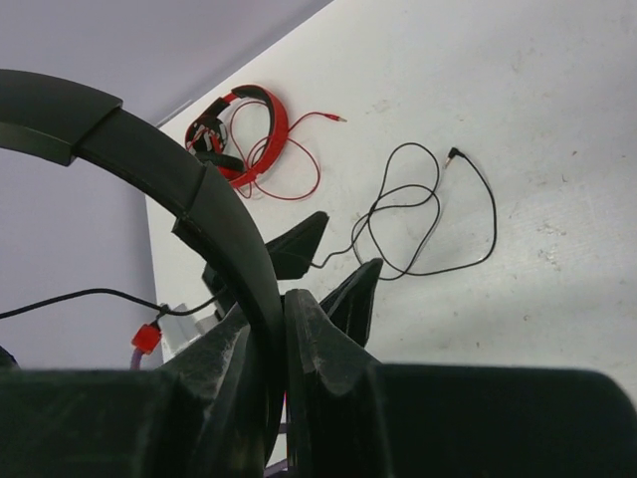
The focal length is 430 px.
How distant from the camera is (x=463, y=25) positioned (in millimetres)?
559

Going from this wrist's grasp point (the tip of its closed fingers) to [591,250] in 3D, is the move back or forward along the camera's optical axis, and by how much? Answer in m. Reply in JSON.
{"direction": "forward", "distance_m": 0.316}

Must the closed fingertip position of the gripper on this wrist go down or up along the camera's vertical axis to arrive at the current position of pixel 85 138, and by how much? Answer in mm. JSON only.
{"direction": "up", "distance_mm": 36}

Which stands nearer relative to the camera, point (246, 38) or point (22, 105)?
point (22, 105)

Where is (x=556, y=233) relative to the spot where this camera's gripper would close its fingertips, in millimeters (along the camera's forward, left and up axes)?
(336, -271, 24)

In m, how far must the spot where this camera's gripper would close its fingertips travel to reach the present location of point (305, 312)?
0.039

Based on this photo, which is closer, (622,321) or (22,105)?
(22,105)

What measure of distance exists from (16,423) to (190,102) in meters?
0.940

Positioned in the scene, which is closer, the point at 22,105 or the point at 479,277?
the point at 22,105

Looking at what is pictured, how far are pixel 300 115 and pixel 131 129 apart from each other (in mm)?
650

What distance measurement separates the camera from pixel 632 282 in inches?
17.48

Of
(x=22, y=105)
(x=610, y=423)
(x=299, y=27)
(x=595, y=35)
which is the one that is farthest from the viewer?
(x=299, y=27)

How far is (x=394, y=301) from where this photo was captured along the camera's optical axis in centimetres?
58.9

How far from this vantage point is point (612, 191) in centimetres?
45.8

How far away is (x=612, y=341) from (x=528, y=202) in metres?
0.163

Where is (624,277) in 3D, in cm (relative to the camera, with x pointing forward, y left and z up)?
(44.8, -30.2, -3.8)

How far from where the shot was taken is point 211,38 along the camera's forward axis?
71.9cm

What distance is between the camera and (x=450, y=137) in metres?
0.560

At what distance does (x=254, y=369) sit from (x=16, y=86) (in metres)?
0.073

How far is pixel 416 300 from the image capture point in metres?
0.572

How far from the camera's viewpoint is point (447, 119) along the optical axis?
56.4cm

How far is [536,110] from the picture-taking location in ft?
1.651

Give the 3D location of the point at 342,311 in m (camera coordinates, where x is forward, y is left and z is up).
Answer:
(0.350, -0.019, -0.058)

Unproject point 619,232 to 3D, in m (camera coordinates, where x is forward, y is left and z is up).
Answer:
(0.452, -0.300, 0.007)

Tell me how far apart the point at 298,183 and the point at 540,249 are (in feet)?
1.184

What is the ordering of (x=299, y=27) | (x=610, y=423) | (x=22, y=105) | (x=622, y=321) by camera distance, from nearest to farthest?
(x=610, y=423) < (x=22, y=105) < (x=622, y=321) < (x=299, y=27)

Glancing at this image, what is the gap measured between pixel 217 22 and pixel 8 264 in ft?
1.831
